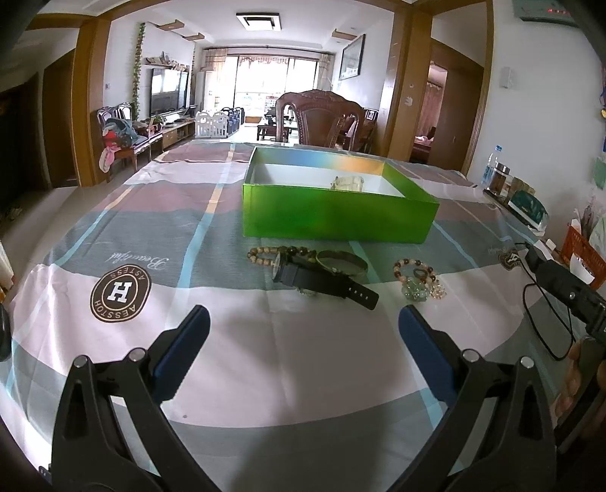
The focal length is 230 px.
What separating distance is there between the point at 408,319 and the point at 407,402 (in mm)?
106

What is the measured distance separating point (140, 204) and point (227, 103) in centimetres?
591.9

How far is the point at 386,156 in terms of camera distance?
7.409 feet

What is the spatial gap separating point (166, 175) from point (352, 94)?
400.3 cm

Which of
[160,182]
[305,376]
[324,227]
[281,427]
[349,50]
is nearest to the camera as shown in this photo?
[281,427]

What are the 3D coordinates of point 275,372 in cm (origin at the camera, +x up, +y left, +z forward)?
(-10.1, 2.1, 15.6)

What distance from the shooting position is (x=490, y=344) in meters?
0.181

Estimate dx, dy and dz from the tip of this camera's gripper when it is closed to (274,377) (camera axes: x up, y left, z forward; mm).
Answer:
(-68, 21, 21)

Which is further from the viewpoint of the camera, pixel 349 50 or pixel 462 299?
pixel 349 50

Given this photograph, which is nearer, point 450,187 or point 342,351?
point 342,351

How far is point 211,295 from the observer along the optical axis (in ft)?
0.682

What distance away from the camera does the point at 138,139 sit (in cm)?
222.0

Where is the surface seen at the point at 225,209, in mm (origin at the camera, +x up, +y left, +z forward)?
(47, 120, 345)

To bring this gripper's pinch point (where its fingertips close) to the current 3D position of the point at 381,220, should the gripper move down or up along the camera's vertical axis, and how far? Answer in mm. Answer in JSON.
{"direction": "up", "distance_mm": 61}

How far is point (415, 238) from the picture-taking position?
12.90 inches

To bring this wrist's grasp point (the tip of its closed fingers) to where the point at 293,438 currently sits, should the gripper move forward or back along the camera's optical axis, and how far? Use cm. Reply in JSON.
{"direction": "back", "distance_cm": 1.8}

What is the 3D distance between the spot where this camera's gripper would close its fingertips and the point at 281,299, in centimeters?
9.2

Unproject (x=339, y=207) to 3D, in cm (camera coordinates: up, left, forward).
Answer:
(4.0, -4.3, 28.0)

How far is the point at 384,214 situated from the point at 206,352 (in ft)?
0.851

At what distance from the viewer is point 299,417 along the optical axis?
0.127 metres

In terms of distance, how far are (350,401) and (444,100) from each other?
3.843 meters

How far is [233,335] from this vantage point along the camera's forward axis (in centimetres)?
17.7

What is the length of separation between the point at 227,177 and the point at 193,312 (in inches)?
16.30

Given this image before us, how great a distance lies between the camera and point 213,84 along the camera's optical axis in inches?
179.33

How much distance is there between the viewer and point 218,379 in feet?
0.464

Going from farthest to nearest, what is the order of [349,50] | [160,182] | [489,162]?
[349,50], [489,162], [160,182]

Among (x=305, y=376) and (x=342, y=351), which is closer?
(x=305, y=376)
